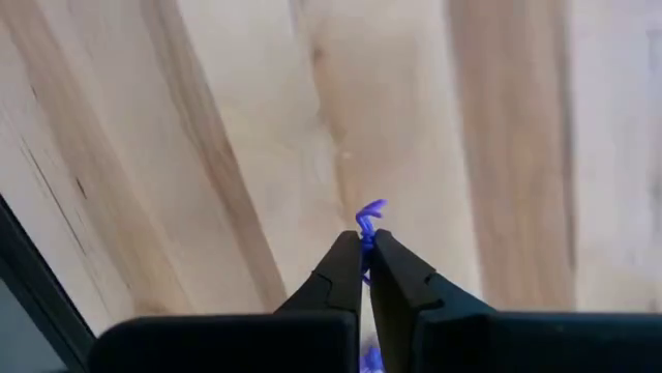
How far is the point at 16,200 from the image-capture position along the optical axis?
0.443ft

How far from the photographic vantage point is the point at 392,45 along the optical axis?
12.0cm

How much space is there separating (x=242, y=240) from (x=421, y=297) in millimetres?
99

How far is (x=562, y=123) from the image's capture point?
132mm

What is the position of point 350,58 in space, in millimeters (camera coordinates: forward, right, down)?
(121, 5, -46)

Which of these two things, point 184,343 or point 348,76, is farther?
point 348,76

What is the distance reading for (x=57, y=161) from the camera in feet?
0.427

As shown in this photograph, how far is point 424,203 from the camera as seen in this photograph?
142 mm

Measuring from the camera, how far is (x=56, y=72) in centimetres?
11.9

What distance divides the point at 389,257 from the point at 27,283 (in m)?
0.162

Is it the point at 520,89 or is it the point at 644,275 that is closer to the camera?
the point at 520,89

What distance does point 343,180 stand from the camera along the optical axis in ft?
0.449

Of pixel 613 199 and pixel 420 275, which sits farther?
pixel 613 199

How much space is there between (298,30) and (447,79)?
0.057 metres

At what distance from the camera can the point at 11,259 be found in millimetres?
141

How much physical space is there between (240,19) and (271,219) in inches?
3.00

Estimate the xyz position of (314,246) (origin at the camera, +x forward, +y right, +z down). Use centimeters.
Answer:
(14.7, -0.9, 2.6)

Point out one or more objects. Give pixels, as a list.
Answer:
- purple spider [369,216]
